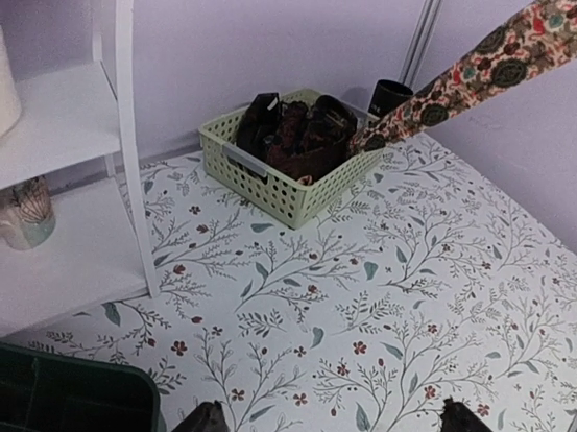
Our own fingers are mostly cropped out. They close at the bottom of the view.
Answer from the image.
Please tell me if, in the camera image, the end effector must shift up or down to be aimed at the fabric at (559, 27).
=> up
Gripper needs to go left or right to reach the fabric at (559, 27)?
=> right
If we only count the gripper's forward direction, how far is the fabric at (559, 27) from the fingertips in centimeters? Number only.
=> 23
